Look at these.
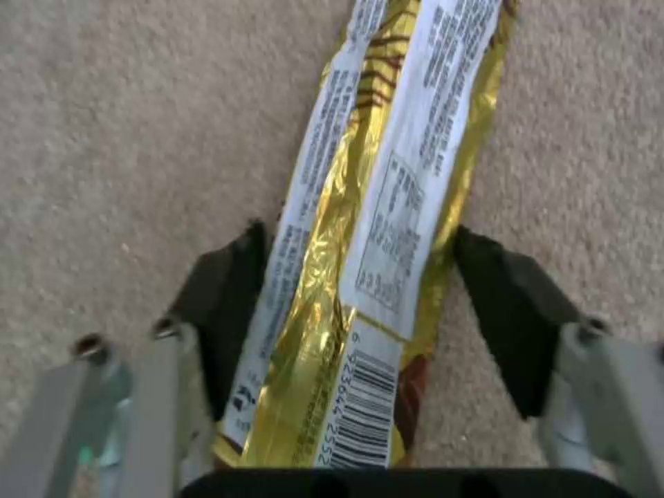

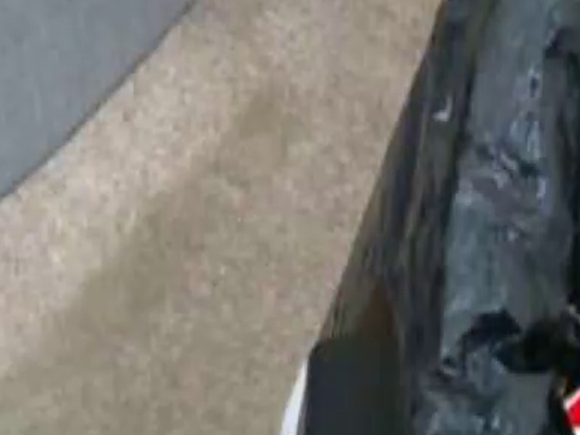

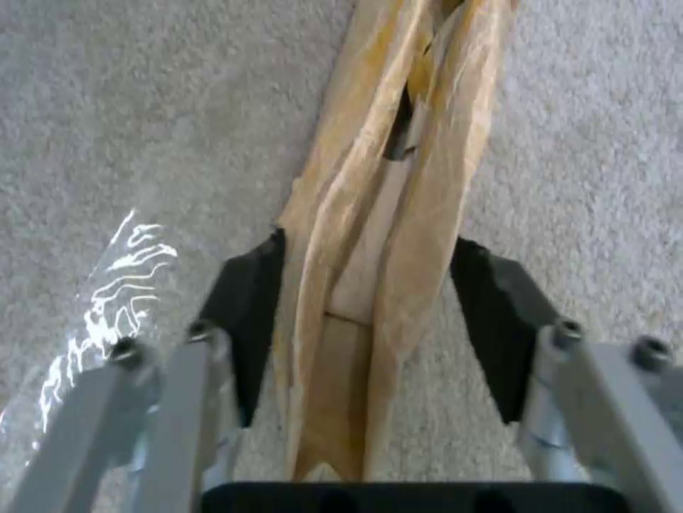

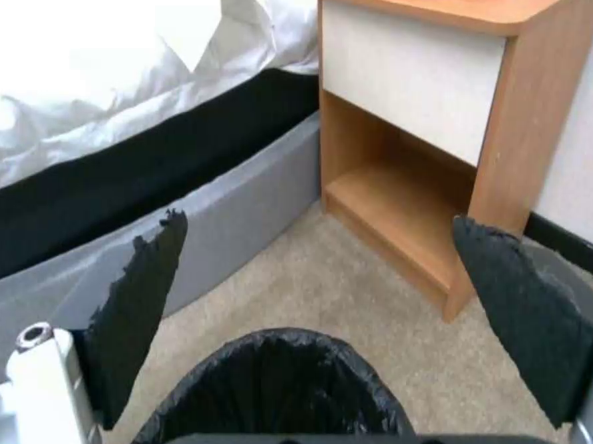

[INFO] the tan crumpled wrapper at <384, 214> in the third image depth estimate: 13.5cm
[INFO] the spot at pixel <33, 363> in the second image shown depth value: 47.4cm
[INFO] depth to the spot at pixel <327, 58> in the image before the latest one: 17.7cm
